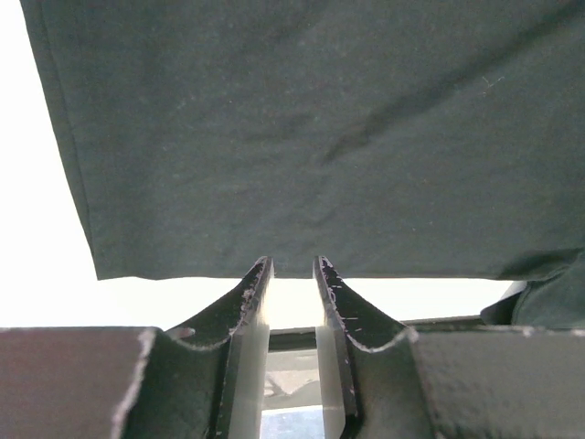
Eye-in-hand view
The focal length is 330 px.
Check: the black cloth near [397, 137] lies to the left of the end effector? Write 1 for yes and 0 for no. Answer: 0
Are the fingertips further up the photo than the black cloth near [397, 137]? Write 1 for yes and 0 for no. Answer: 0
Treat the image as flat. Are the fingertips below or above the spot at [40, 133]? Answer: below
